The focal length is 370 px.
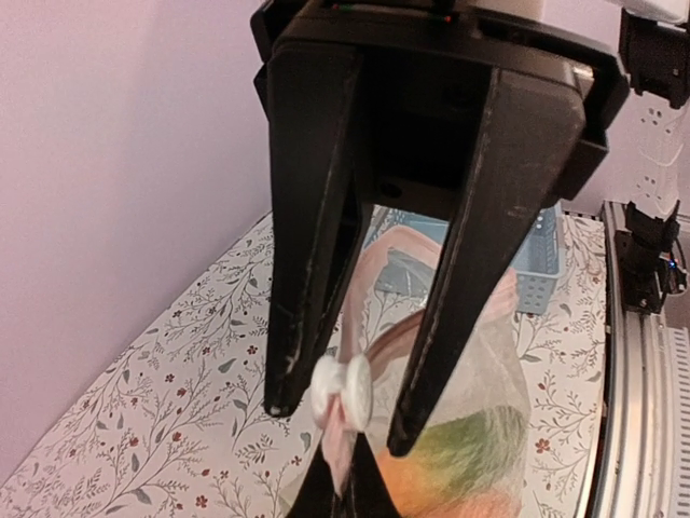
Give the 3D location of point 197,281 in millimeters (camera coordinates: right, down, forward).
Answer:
(-283, 51, 685)

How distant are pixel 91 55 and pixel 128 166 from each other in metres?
0.200

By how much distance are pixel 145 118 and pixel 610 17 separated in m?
0.853

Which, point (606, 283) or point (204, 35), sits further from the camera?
point (204, 35)

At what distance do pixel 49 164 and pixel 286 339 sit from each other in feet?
1.850

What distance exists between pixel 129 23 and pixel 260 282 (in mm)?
518

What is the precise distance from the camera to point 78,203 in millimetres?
467

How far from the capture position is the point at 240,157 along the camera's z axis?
29.81 inches

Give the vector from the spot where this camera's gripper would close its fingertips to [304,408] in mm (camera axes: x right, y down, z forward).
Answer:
(-48, 142, 343)

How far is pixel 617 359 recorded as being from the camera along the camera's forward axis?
1.245 feet

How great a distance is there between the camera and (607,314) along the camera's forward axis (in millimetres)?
445

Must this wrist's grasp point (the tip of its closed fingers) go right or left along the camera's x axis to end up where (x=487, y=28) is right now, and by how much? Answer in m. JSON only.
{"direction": "right", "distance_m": 0.034}

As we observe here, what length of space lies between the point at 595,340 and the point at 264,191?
0.730 meters

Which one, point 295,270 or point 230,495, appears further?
point 230,495

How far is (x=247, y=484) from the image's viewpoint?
14.27 inches

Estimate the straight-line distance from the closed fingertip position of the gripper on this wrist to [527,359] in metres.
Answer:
0.414

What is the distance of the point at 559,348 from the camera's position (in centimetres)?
42.2

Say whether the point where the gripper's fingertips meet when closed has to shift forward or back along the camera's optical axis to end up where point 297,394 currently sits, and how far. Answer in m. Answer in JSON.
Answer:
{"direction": "back", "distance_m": 0.018}

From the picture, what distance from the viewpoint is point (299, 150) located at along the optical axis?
0.226 feet

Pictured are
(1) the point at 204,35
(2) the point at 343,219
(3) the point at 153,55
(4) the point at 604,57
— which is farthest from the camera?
(1) the point at 204,35

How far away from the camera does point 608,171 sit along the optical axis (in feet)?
1.992

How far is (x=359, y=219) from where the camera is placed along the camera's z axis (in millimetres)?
106

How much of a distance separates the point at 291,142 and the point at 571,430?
439 mm

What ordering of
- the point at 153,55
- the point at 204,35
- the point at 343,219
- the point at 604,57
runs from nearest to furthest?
the point at 604,57
the point at 343,219
the point at 153,55
the point at 204,35

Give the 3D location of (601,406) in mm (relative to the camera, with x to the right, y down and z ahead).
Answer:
(312, 182, 343)

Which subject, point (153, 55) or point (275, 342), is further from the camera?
point (153, 55)

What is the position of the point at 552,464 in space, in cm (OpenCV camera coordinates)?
(22.8, 22.7, 31.0)
